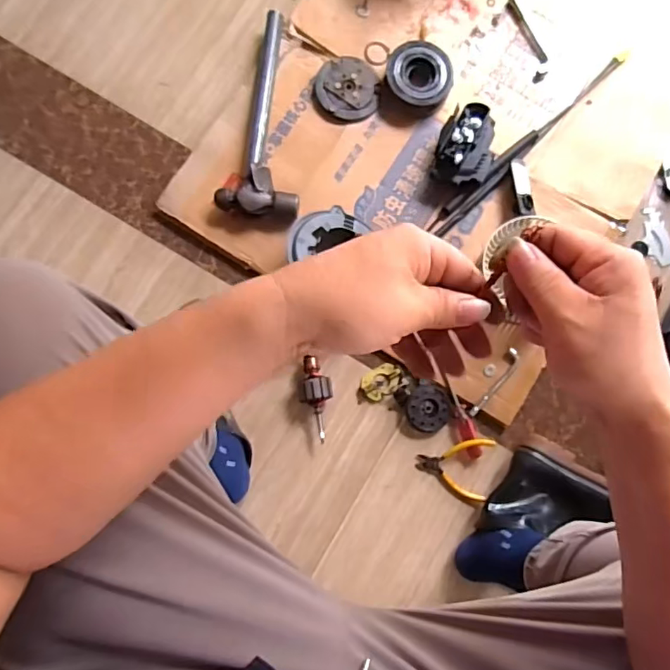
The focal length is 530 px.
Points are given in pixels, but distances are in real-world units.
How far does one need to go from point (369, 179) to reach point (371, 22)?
281mm

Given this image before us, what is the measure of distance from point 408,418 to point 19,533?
56.9cm

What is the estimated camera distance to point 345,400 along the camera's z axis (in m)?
0.80

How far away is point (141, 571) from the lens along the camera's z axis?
367mm

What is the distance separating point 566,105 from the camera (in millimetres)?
881

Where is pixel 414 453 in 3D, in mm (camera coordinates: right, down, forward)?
(125, 184, 785)

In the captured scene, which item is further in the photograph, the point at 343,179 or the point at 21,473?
the point at 343,179

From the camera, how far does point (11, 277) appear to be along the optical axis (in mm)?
384

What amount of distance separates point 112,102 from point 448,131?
541 mm

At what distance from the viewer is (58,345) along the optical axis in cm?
37.0

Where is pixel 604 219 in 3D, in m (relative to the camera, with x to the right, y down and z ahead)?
(0.428, -0.179, 0.819)

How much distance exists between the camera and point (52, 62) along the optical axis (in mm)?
948

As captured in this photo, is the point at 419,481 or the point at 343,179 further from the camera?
the point at 343,179

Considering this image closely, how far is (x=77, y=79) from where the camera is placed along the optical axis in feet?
3.08

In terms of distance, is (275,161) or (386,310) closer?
(386,310)

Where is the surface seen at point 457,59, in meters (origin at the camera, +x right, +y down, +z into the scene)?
(0.209, -0.451, 0.907)

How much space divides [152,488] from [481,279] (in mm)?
256

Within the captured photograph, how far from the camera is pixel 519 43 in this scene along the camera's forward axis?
913 mm

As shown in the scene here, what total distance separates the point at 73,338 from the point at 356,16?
0.80 meters

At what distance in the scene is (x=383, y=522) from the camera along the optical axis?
0.77 m

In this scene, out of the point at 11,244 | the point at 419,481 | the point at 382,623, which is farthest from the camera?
the point at 11,244

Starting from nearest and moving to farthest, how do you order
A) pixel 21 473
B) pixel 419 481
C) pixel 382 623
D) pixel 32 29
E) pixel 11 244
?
1. pixel 21 473
2. pixel 382 623
3. pixel 419 481
4. pixel 11 244
5. pixel 32 29

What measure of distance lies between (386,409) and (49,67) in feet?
2.54
